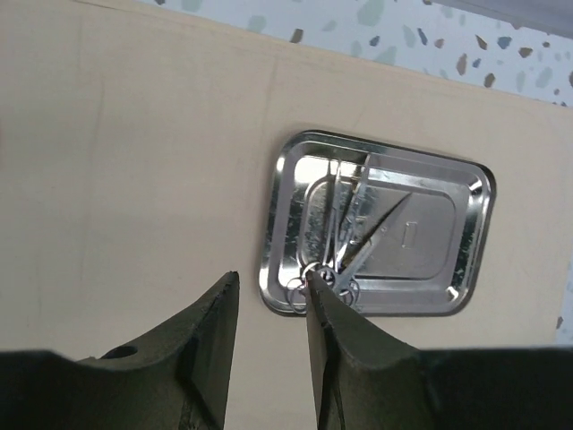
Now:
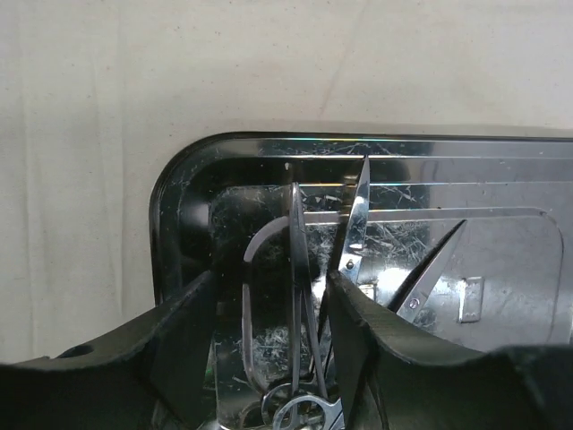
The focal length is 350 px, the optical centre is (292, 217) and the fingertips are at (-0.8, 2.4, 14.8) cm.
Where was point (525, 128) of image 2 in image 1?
[443, 152]
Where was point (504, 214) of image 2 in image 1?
[429, 193]
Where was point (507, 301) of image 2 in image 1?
[426, 238]
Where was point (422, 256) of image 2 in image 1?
[388, 207]
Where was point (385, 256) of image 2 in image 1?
[372, 204]
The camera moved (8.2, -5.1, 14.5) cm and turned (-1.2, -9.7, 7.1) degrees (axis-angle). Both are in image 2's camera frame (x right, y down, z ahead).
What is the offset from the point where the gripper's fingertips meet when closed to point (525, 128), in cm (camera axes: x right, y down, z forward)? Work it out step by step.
In image 1: (443, 152)
Lens distortion: small
With the camera's turn undone = (443, 152) rotated by (1.2, 9.7, -7.1) degrees = (509, 114)
Disparity in x = 509 - 525 = -16 px
Pixels from centre = 509 - 292 = 217 px
Depth = (focal length · move right - pixels from centre · move ahead) / disparity = (350 · 8.2 - 217 · 14.5) / (-16) = (2870 - 3146.5) / (-16) = -276.5 / (-16) = 17.3 cm
Right of the camera ≈ 11.7 cm
Down from the camera ≈ -4.4 cm
Offset = (right, down, depth) - fingertips = (11.7, -4.4, 17.3) - (-0.8, 2.4, 14.8) = (12.5, -6.8, 2.5) cm
Would the fingertips close on that exact spot? no
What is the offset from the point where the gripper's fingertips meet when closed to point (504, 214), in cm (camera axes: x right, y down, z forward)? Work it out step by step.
In image 1: (429, 193)
Lens distortion: small
With the camera's turn undone = (429, 193) rotated by (1.2, 9.7, -7.1) degrees = (498, 161)
Disparity in y = 161 - 214 = -53 px
Pixels from centre = 161 - 217 = -56 px
Depth = (focal length · move down - pixels from centre · move ahead) / disparity = (350 · (-5.1) - (-56) · 14.5) / (-53) = (-1785 - (-812)) / (-53) = -973 / (-53) = 18.4 cm
Right of the camera = (x - centre x) · depth / focal length = (504 - 292) · 18.4 / 350 = 11.1 cm
Down from the camera = (y - centre y) · depth / focal length = (214 - 217) · 18.4 / 350 = -0.2 cm
Offset = (right, down, depth) - fingertips = (11.1, -0.2, 18.4) - (-0.8, 2.4, 14.8) = (11.9, -2.6, 3.6) cm
Would the fingertips close on that exact spot? no
